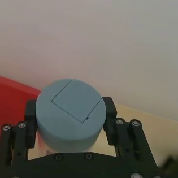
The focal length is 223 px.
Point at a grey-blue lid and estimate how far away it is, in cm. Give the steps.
Pixel: (67, 113)
Edges: (36, 115), (105, 115)
Span in the image = 105 - 36 = 69 px
Physical span ≈ 4.7 cm
Depth = focal length * physical span / span in the image = 223 * 4.7 / 69 = 15.2 cm
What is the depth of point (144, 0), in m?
0.306
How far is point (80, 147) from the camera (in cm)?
14.6
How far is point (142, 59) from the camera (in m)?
0.351
